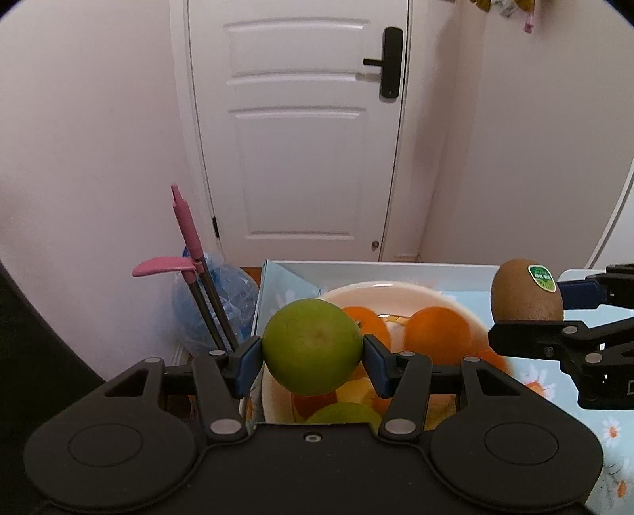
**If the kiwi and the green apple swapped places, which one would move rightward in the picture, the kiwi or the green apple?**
The green apple

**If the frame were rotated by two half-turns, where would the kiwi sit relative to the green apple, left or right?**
Right

